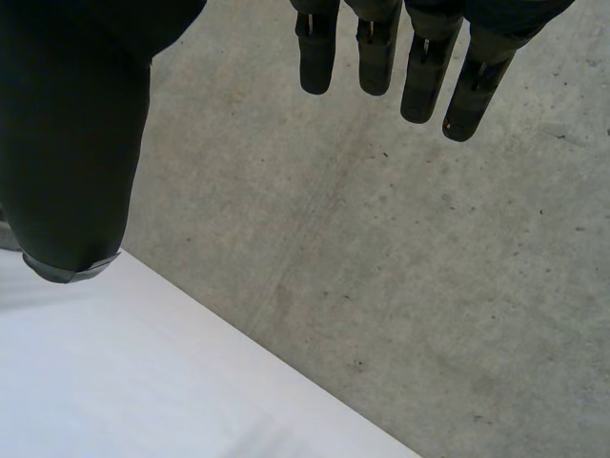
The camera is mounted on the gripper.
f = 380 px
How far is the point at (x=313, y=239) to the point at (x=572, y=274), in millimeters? 419 mm.
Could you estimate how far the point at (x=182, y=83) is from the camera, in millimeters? 819 mm.
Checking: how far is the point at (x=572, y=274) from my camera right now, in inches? 22.5 in.
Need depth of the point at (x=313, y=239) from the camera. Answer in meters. 0.705 m.
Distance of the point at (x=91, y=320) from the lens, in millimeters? 523 mm.
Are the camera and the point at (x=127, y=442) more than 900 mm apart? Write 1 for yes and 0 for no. 0
